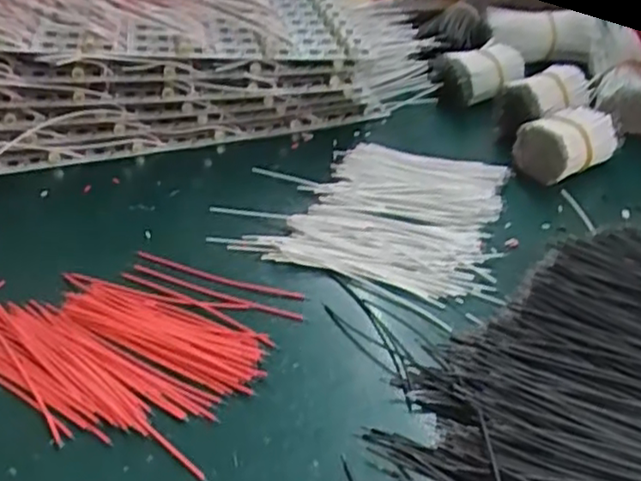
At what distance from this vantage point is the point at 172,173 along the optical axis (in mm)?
408

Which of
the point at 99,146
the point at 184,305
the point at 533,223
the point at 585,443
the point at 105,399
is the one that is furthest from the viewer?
the point at 99,146

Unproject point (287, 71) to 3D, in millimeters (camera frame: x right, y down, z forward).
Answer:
(-19, -97, 392)

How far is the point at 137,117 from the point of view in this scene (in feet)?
1.273

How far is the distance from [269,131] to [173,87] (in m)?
0.067

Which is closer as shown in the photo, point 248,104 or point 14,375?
point 14,375

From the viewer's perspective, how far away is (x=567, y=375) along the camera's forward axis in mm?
231

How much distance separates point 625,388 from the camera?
22.6 cm

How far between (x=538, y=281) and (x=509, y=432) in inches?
2.84

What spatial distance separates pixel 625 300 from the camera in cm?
25.1

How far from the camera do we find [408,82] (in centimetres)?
43.4

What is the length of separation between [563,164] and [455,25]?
0.184m

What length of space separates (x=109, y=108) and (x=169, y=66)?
0.043 meters

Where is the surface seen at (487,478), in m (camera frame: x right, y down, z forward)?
(0.050, 0.071, 0.203)

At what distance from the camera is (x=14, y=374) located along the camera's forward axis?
0.813 ft

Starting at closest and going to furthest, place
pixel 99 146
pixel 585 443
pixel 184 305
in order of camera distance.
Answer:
pixel 585 443, pixel 184 305, pixel 99 146

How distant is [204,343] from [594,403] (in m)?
0.138

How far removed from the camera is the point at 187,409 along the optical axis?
0.767 feet

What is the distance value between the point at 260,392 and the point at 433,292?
8.9 centimetres

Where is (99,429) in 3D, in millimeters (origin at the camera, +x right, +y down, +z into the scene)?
(-73, 63, 226)

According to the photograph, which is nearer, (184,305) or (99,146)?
(184,305)

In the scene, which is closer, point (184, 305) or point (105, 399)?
point (105, 399)

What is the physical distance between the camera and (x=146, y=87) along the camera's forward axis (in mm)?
378
